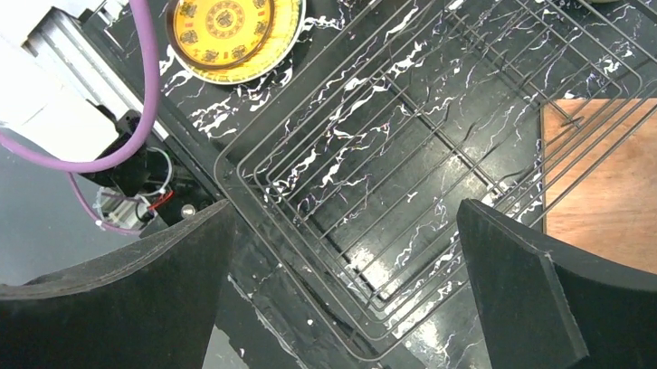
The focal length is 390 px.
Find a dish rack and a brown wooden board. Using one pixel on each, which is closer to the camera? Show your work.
Dish rack: at (401, 134), depth ≈ 48.3 cm
Brown wooden board: at (641, 214), depth ≈ 40.9 cm
Comparison: 40.9 < 48.3
Closer: brown wooden board
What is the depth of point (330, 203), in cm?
48.8
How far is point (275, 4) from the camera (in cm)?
51.0
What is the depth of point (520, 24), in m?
0.473
